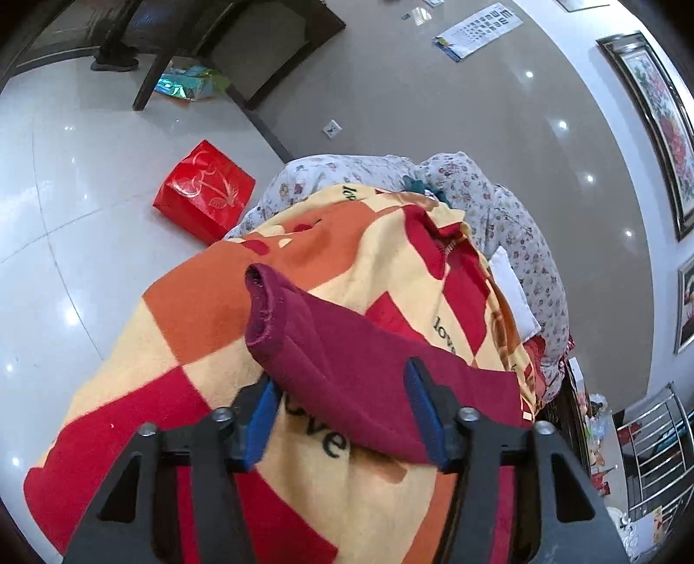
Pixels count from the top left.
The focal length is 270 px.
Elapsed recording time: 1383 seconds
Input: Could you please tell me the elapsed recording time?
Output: The elapsed recording time is 1383 seconds.
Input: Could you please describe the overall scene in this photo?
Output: This is an indoor room with a shiny tiled floor and framed pictures on the wall. A patterned cloth in cream, orange and red fills much of the view, with a maroon piece of fabric lying on it and floral fabric behind. A red bag sits on the floor, and a metal rack is visible at the right.
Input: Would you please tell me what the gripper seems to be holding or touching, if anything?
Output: The gripper's fingers appear to be touching a maroon piece of fabric.
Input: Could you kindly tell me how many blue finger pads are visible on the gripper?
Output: Two blue pads.
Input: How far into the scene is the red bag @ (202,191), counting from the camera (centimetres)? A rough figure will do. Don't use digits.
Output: Sixty-eight centimetres.
